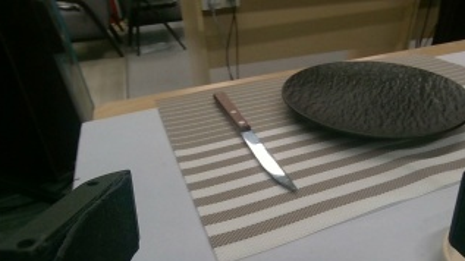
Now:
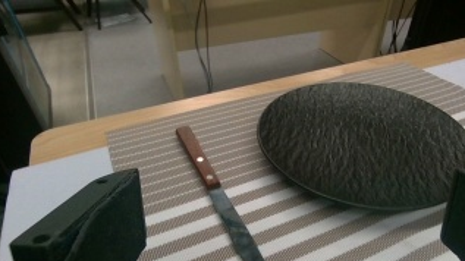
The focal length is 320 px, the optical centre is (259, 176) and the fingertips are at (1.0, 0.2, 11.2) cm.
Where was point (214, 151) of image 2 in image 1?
[246, 110]
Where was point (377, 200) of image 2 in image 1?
[383, 134]
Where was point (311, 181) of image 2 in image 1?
[327, 122]
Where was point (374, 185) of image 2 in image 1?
[382, 127]
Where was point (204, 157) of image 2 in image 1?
[237, 110]
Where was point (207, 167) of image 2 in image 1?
[239, 116]
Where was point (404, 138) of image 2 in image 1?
[411, 99]
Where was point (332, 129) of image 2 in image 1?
[347, 94]
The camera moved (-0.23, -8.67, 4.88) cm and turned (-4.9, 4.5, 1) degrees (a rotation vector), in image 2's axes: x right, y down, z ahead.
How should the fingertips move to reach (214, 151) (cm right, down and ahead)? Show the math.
In image 1: (246, 110)
Lens distortion: small
Without the rotation = (246, 110) rotated by (4.9, -4.5, -1) degrees = (219, 81)
Parallax in y = 81 - 151 = -70 px
Pixels from centre = 81 - 176 = -95 px
Depth = (focal length × move down - pixels from centre × move ahead) / parallax = (320 × (-8.67) - (-95) × 4.88) / (-70) = (-2774.4 - (-463.6)) / (-70) = -2310.8 / (-70) = 33.0 cm
Right of the camera = (x - centre x) × depth / focal length = (214 - 259) × 33.0 / 320 = -4.6 cm
Down from the camera = (y - centre y) × depth / focal length = (151 - 176) × 33.0 / 320 = -2.6 cm
From the fingertips = (right, down, depth) - fingertips = (-4.6, -2.6, 33.0) - (1.0, 0.2, 11.2) = (-5.6, -2.8, 21.8) cm
Between the fingers? no
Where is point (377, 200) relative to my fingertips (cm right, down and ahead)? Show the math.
In image 1: (383, 134)
Lens distortion: small
Without the rotation = (383, 134) rotated by (4.9, -4.5, -1) degrees = (356, 105)
Parallax in y = 105 - 200 = -95 px
Pixels from centre = 105 - 176 = -71 px
Depth = (focal length × move down - pixels from centre × move ahead) / parallax = (320 × (-8.67) - (-71) × 4.88) / (-95) = (-2774.4 - (-346.48)) / (-95) = -2427.92 / (-95) = 25.6 cm
Right of the camera = (x - centre x) × depth / focal length = (377 - 259) × 25.6 / 320 = 9.4 cm
Down from the camera = (y - centre y) × depth / focal length = (200 - 176) × 25.6 / 320 = 1.9 cm
From the fingertips = (right, down, depth) - fingertips = (9.4, 1.9, 25.6) - (1.0, 0.2, 11.2) = (8.4, 1.7, 14.4) cm
Between the fingers? no
